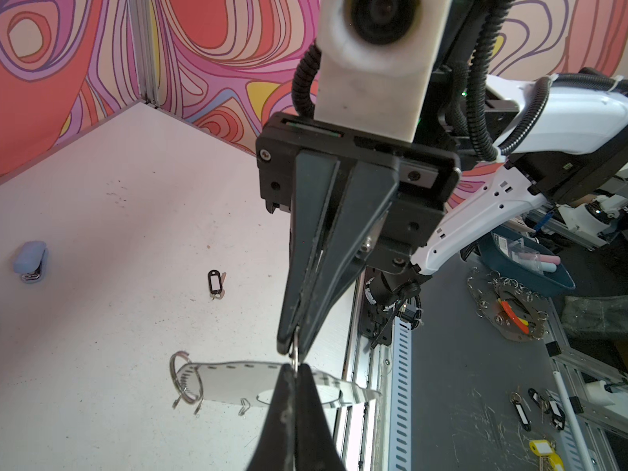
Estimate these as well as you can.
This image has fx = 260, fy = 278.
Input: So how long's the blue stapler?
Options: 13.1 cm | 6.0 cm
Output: 6.0 cm
